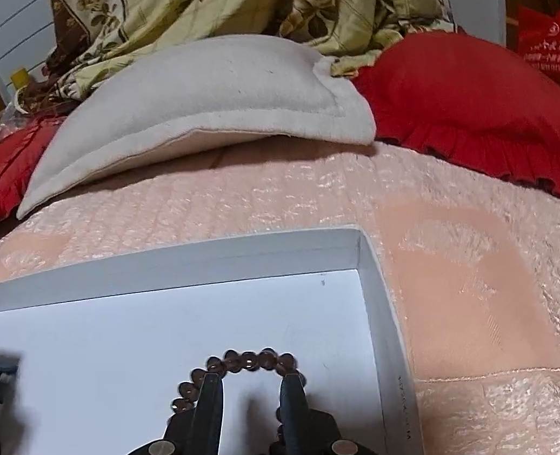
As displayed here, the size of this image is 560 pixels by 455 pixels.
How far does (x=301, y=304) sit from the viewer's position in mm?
193

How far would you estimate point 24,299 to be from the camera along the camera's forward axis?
22.2 centimetres

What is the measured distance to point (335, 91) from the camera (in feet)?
1.000

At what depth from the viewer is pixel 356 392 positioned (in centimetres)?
14.8

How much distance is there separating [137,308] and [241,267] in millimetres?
79

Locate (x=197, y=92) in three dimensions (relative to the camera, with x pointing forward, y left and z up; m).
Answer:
(0.307, 0.078, 0.139)

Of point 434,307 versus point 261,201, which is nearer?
point 434,307

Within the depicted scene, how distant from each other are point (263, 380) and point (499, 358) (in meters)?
0.132

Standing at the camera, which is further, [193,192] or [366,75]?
[366,75]

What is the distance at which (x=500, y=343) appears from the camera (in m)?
0.150

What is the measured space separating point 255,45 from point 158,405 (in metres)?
0.394

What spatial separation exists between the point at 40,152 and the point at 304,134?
15.37 inches

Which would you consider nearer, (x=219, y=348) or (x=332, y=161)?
(x=219, y=348)

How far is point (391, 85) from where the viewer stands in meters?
0.363

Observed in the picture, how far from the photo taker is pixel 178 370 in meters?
0.168

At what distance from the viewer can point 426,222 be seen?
0.751 ft

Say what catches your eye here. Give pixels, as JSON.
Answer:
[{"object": "bead bracelet", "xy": [248, 361]}]

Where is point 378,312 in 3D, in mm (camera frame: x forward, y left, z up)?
(165, -52, -42)
